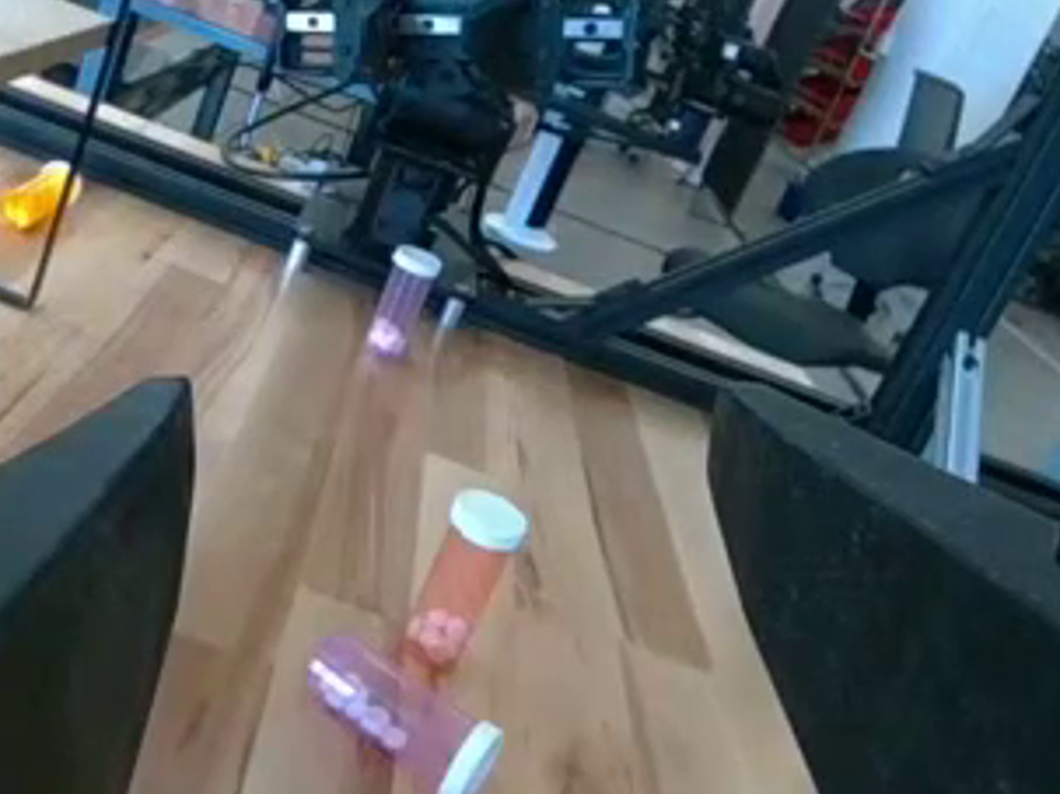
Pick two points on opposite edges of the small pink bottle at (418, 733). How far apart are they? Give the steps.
Actual span ~ 6.9 cm
Edge pixels: (310, 665), (485, 775)
Span in pixels = sqrt((485 - 310)**2 + (775 - 665)**2) = 207 px
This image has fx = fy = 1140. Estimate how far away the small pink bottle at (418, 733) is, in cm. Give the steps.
Distance from the camera = focal length * actual span / span in pixels = 1140 * 6.9 / 207 = 38.0 cm
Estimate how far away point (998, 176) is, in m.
0.70
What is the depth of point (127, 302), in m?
0.60
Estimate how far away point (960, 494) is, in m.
0.08
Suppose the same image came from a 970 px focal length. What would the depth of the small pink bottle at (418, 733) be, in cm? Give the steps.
Distance from the camera = focal length * actual span / span in pixels = 970 * 6.9 / 207 = 32.3 cm
